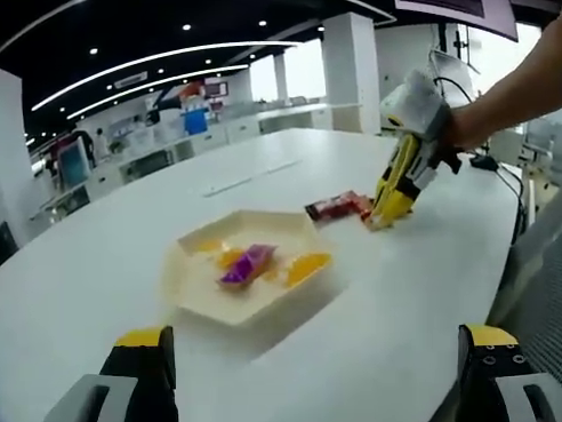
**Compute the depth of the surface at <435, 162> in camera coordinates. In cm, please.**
26.0 cm

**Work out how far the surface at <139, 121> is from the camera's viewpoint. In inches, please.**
220.6 in

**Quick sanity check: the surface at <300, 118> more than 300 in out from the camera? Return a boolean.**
false

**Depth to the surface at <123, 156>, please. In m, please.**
2.064 m

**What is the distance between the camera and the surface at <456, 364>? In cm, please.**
13.2 cm

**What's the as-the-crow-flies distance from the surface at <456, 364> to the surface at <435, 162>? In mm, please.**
238 mm

